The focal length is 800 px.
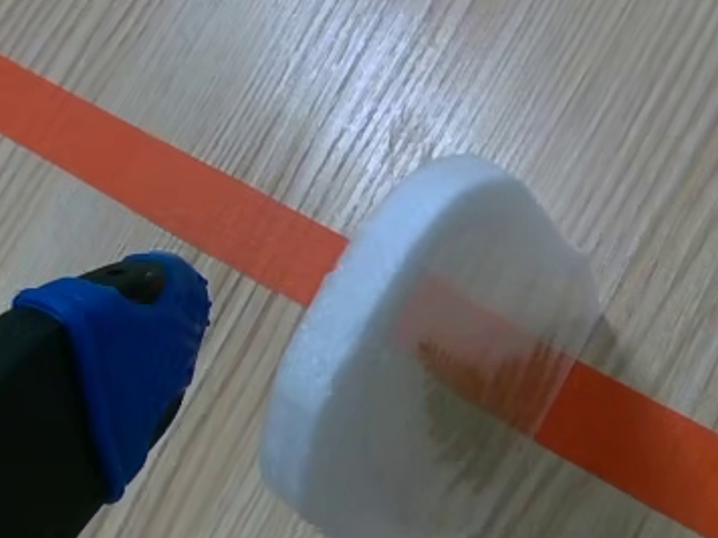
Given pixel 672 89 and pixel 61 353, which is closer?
pixel 61 353

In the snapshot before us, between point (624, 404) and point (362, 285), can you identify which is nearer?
point (362, 285)

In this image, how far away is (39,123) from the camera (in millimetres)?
235

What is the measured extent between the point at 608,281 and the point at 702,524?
5.5 cm

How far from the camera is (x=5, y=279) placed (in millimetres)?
226

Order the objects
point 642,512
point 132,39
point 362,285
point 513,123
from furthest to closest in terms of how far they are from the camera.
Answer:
1. point 132,39
2. point 513,123
3. point 642,512
4. point 362,285

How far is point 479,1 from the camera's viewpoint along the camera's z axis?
0.201m

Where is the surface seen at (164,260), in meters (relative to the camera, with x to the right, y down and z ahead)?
(-0.027, -0.001, 0.112)

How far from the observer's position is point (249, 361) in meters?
0.198

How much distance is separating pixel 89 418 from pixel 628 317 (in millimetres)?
119

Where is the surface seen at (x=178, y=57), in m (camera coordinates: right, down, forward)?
(-0.050, -0.059, 0.225)

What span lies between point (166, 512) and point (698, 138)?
0.507ft

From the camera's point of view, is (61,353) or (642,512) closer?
(61,353)

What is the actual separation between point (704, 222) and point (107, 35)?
0.566ft

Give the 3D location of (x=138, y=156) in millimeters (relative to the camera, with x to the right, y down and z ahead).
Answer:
(-60, -31, 222)

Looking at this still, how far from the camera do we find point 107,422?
100 mm

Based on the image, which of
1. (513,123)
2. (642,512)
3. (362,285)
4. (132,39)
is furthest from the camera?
(132,39)

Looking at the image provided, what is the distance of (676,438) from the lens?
16.4cm

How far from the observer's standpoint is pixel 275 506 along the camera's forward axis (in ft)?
0.618

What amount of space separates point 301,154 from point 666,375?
105 mm

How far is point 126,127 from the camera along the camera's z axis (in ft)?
0.738

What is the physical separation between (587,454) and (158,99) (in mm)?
147

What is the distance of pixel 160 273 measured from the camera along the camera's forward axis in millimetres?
109
